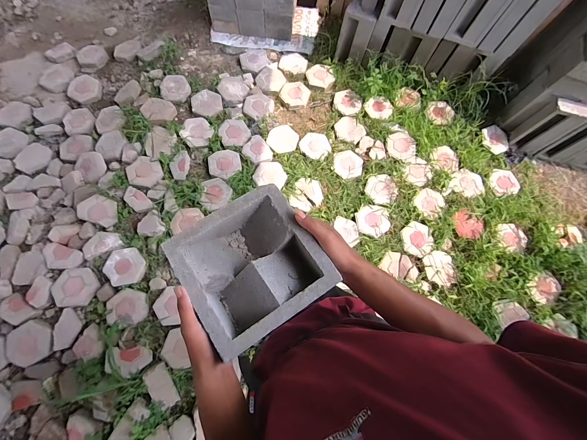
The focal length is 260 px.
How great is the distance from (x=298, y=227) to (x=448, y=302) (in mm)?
1453

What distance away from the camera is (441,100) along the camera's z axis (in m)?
1.820

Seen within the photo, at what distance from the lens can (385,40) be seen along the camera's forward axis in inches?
65.82

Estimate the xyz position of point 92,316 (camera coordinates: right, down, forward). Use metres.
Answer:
(-1.063, 0.512, 1.387)

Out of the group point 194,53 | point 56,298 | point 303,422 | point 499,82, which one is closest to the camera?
point 303,422

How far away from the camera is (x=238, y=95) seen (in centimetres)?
182.0

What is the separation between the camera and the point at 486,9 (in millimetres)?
1373

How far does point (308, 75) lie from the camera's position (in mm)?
1888

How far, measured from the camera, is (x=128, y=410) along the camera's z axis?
3.973 feet

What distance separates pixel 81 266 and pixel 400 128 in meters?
2.105

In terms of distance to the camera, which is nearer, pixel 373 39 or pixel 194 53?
pixel 373 39

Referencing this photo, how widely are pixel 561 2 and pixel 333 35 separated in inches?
50.12

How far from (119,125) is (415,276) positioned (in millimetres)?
2087

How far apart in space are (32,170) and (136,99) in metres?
0.783

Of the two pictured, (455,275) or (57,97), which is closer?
(455,275)

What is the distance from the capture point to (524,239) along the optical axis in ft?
5.347

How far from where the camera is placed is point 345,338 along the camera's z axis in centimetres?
34.1

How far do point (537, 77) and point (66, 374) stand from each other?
3020 millimetres

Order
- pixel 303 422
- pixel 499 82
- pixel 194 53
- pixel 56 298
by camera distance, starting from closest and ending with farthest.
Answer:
1. pixel 303 422
2. pixel 56 298
3. pixel 499 82
4. pixel 194 53

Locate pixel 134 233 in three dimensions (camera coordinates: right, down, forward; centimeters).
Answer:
(-92.7, 7.6, 153.5)

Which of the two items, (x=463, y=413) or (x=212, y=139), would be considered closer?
(x=463, y=413)

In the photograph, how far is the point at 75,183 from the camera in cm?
158.4

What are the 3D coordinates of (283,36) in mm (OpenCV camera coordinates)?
(-73, -1381, 1977)
